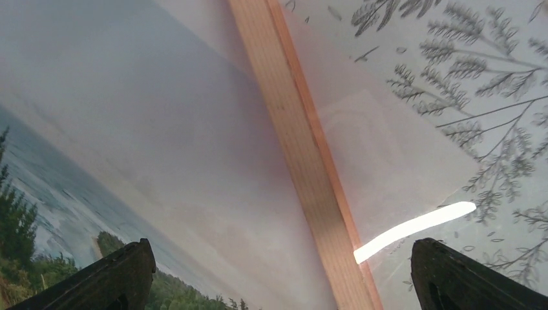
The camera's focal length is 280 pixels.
As the crow flies, the surface at 55,41 to the surface at 349,42 is 6.0 in.
The surface at 55,41 has a depth from the camera of 5.7 in.
A straight line from the surface at 464,29 to the surface at 94,35 would be 7.2 in long.
The range from the camera to the surface at 349,42 is 5.2 in.
Relative to the surface at 281,104, the surface at 94,35 is further back by 0.9 in.
